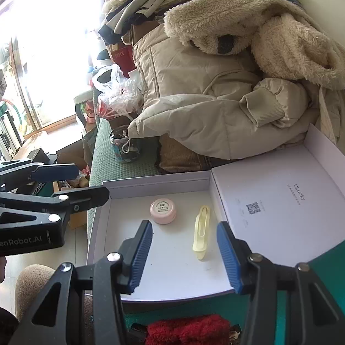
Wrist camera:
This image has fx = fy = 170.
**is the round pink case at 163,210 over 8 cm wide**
No.

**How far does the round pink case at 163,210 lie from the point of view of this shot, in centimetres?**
It's about 30.5 cm away.

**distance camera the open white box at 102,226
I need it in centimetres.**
Around 28.4 cm.

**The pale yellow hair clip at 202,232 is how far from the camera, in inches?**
Maybe 10.3 in.

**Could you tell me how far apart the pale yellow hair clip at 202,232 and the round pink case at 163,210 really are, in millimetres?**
The distance is about 85 mm.

